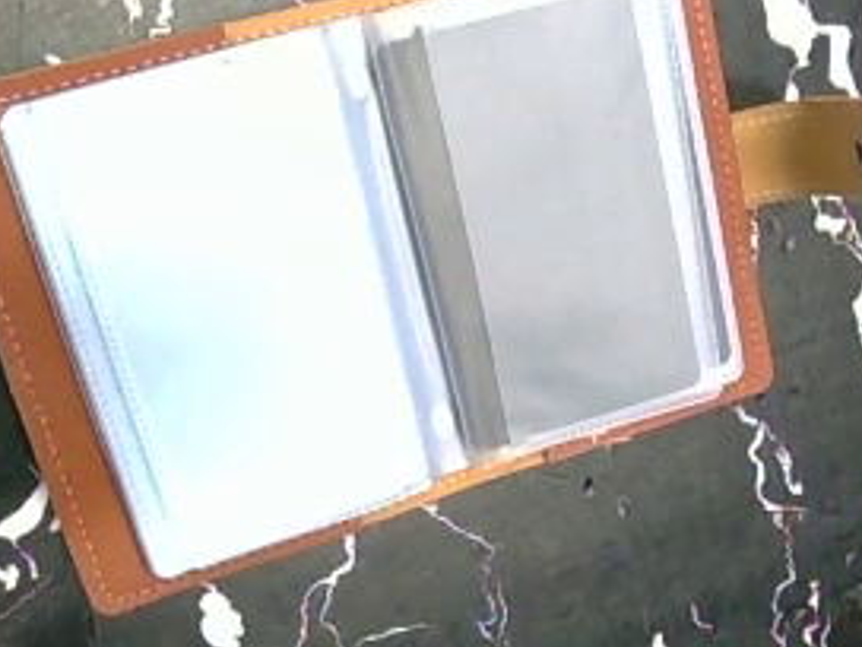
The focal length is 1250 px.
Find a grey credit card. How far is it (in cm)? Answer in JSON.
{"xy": [524, 128], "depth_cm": 24.8}
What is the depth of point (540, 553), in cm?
28.6
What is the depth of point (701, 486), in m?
0.295
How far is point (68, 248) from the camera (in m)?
0.228
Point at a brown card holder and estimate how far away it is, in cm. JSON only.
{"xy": [803, 144], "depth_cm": 27.0}
